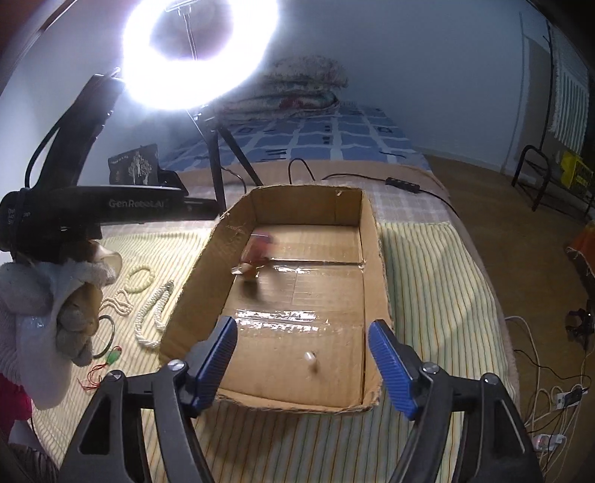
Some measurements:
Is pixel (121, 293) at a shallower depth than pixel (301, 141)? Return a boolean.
true

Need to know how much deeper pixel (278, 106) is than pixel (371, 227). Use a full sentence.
The camera's distance to pixel (278, 106) is greater than its distance to pixel (371, 227) by 0.722 metres.

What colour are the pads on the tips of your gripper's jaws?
The pads on my jaws are blue.

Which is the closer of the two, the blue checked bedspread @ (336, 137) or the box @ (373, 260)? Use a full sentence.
Looking at the blue checked bedspread @ (336, 137) and the box @ (373, 260), what sits nearer the lens is the box.

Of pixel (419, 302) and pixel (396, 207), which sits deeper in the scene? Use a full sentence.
Between pixel (396, 207) and pixel (419, 302), the one that lies farther from the camera is pixel (396, 207).

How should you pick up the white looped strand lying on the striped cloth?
I should grip it gently and lift it slowly so that it doesn't snag or get pulled apart.

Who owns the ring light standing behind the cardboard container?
I can't tell from the photo who owns the ring light.

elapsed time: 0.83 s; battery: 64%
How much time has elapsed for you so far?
0.83 s

